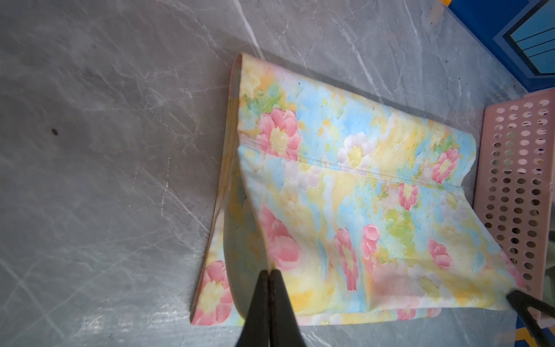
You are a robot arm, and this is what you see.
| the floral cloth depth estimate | 19.9 cm |
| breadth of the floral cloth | 22.6 cm |
